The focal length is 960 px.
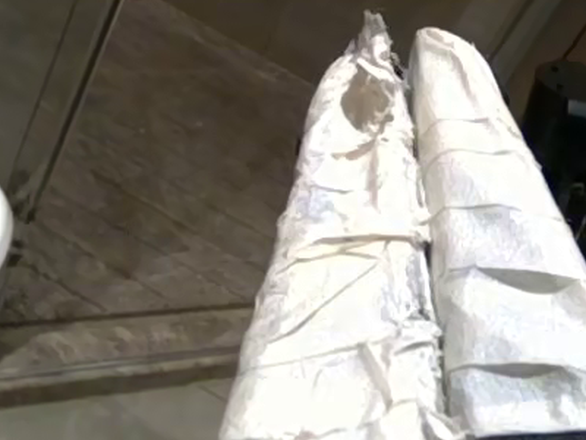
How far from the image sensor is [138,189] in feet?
4.89

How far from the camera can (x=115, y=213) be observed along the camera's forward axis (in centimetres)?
145.9

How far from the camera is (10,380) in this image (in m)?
1.18

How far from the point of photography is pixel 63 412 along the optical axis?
3.967ft

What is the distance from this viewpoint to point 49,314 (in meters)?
1.27

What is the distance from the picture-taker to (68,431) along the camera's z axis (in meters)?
1.19

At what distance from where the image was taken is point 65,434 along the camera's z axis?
1.19m

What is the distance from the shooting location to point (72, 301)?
1301mm

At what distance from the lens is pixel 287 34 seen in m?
1.79
